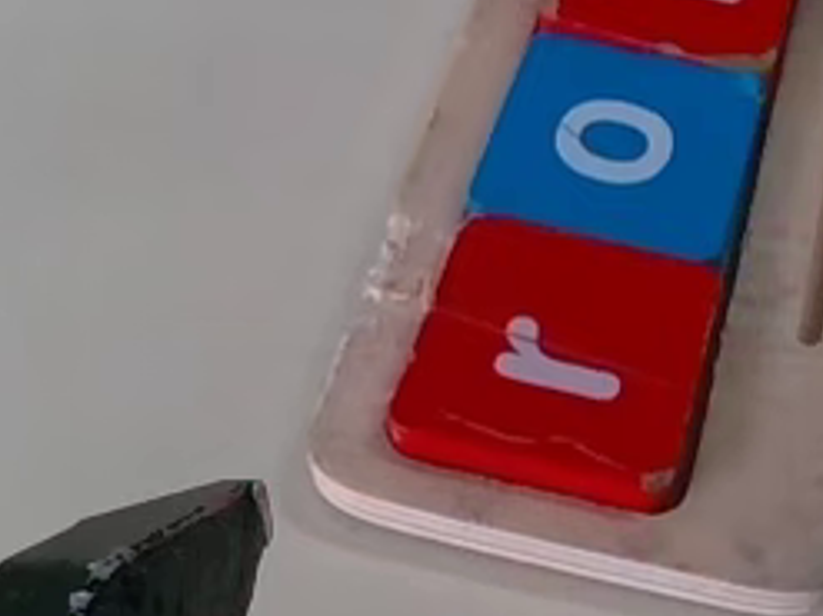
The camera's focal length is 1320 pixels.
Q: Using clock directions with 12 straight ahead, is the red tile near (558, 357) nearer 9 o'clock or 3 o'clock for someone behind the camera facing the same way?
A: 3 o'clock
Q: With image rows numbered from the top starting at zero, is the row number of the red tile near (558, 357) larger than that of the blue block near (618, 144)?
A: yes
